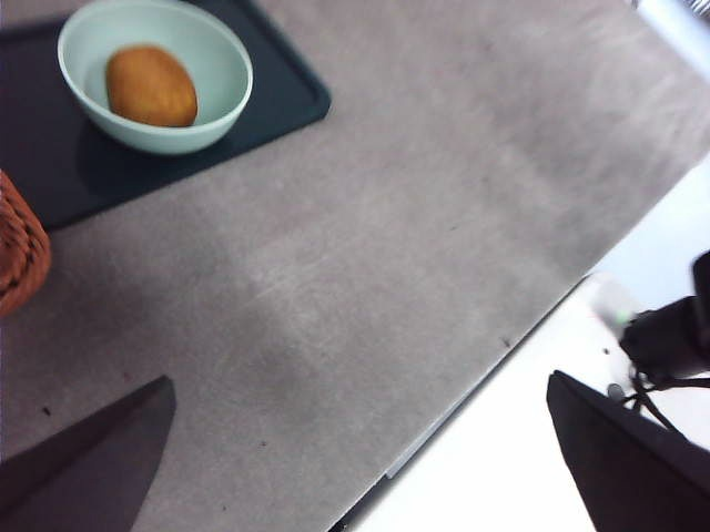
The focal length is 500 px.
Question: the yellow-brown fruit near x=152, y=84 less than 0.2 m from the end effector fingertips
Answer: no

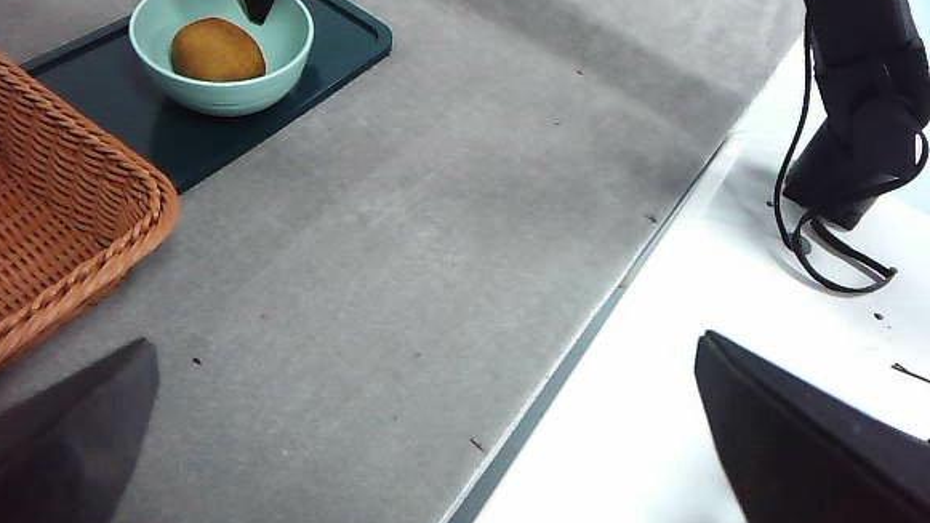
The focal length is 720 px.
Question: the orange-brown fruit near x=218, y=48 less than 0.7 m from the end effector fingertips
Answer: yes

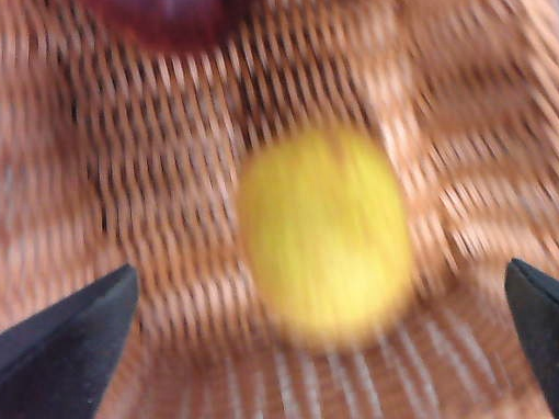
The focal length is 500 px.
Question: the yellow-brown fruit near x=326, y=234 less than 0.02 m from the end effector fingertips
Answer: no

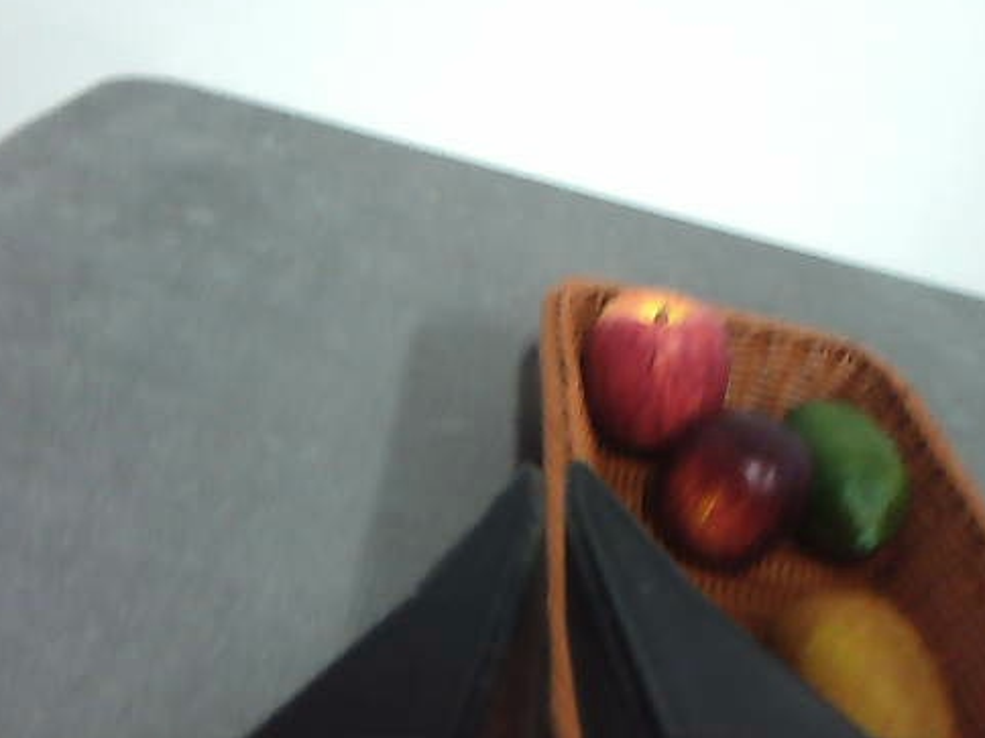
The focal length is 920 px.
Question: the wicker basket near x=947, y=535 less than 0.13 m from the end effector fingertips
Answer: no

